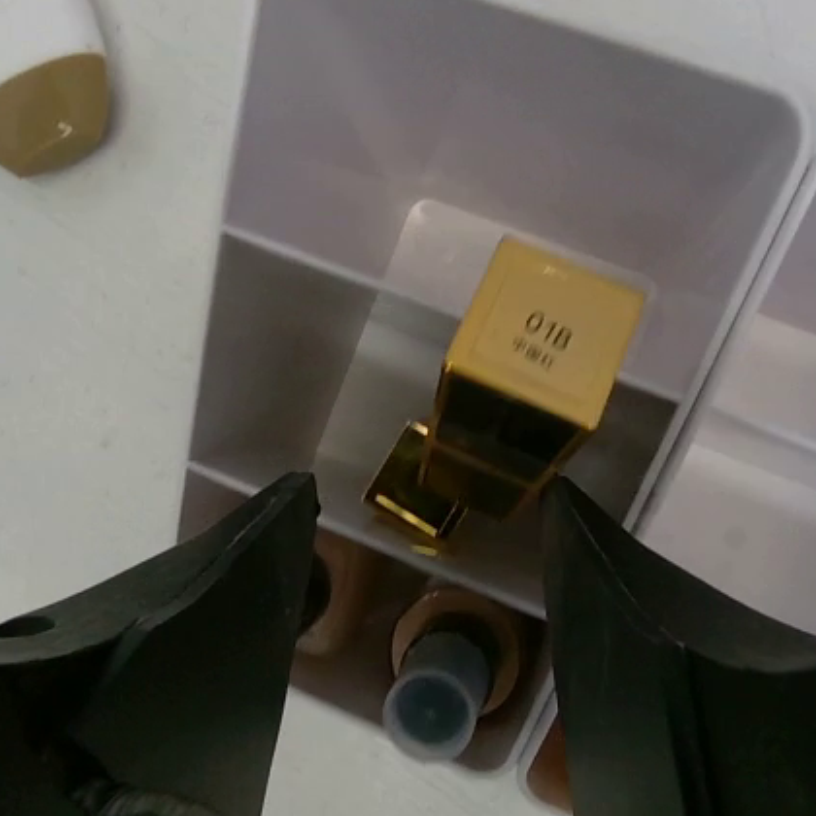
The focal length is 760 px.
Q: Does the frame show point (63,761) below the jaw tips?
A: Yes.
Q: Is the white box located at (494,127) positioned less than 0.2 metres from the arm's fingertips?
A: Yes
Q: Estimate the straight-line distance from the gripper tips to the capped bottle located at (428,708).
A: That's about 45 millimetres.
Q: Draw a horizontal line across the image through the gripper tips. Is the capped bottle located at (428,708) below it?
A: Yes.
